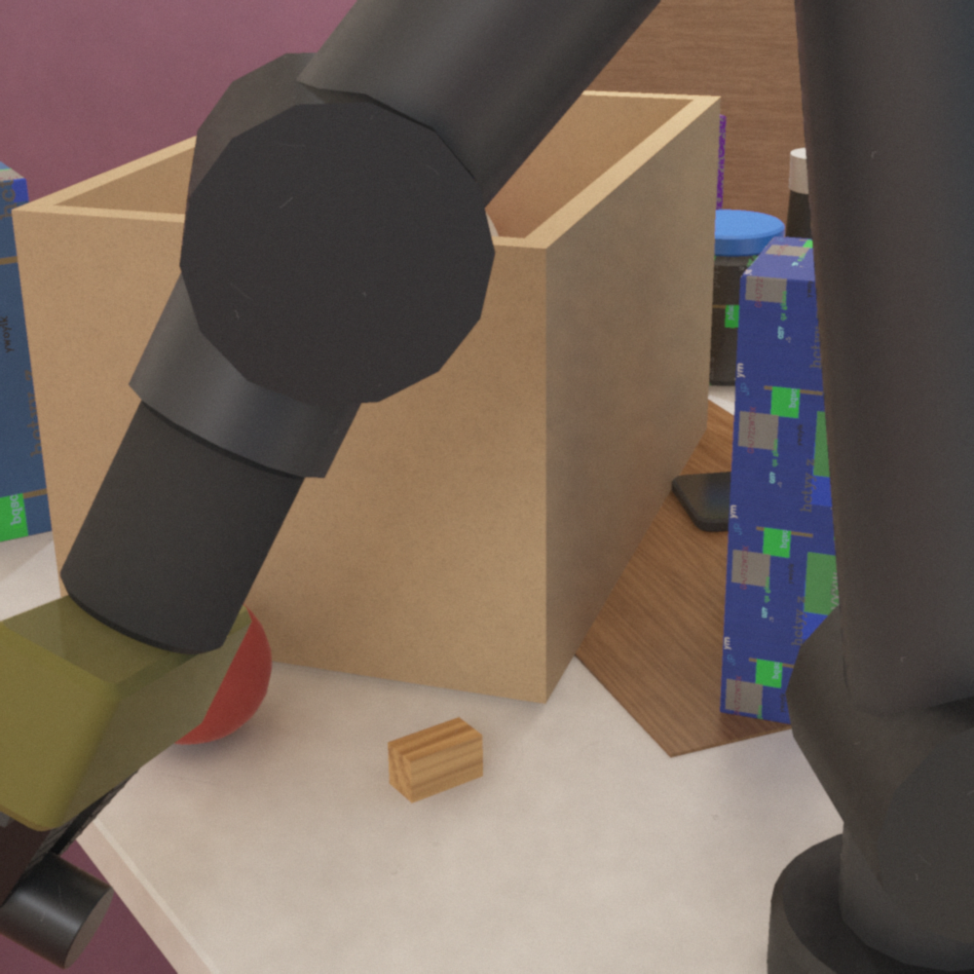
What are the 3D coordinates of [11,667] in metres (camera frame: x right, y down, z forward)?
(-0.128, 0.049, 0.445)

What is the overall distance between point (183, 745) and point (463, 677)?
0.441 ft

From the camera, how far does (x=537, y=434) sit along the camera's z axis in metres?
0.729

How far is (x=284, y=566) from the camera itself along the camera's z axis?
2.620 feet

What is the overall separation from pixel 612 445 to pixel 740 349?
16.1 centimetres

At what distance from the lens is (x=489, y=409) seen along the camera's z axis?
73.2cm

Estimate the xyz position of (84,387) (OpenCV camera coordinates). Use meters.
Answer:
(-0.194, -0.048, 0.797)

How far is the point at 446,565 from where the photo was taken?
0.769m

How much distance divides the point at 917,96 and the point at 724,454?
63.8 centimetres

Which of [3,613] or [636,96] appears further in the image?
[636,96]

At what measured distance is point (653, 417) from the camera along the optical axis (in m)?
0.941

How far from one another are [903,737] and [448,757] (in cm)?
25.0

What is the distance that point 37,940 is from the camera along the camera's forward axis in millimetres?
511

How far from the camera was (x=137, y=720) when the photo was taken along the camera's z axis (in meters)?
0.479

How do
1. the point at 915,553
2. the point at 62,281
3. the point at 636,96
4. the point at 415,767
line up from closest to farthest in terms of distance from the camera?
the point at 915,553
the point at 415,767
the point at 62,281
the point at 636,96

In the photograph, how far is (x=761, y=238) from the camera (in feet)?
3.766

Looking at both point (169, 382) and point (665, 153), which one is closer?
point (169, 382)

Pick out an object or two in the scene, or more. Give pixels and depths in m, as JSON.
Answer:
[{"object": "block", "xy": [435, 759], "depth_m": 0.709}]
